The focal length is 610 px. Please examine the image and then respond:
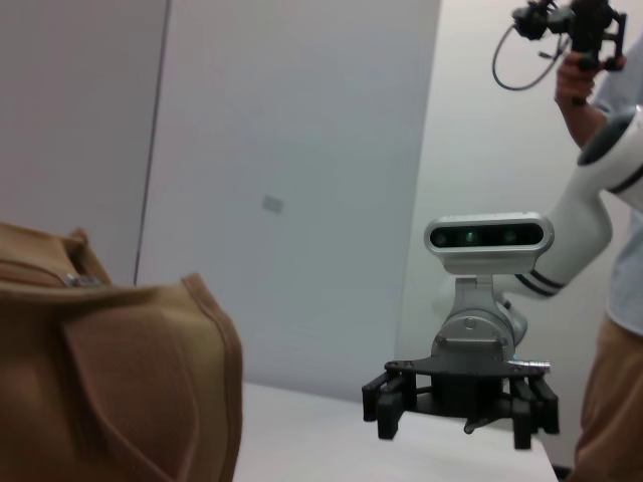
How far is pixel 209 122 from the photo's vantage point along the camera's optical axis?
0.916 meters

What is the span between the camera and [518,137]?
5.954 ft

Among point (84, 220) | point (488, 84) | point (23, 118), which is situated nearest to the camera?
point (23, 118)

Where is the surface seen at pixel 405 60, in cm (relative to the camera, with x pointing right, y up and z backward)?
(12.8, 25.9, -86.9)

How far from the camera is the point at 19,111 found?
0.650m

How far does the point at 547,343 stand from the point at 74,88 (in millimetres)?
1602

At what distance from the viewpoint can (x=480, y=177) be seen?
1.832 meters

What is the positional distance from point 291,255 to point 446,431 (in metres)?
0.328

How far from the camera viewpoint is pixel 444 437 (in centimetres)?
79.8

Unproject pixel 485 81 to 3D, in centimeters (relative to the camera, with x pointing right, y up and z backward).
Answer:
(50.4, 47.9, -181.8)

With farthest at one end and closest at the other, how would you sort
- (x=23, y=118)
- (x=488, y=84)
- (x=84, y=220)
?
(x=488, y=84), (x=84, y=220), (x=23, y=118)

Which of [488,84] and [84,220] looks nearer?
[84,220]

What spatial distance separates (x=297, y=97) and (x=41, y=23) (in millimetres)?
354

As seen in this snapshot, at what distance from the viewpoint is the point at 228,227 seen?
927mm

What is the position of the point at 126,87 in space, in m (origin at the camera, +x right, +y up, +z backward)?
(-0.257, 0.213, -0.840)

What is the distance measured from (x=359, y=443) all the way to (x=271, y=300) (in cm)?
26.9

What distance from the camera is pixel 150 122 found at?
3.005ft

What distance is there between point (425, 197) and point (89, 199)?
4.042 ft

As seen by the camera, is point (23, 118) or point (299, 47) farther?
point (299, 47)

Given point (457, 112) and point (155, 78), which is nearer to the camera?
point (155, 78)

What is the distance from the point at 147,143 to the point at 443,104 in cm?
114.7

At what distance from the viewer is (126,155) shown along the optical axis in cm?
86.4

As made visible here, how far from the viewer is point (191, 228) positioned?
93.4 cm
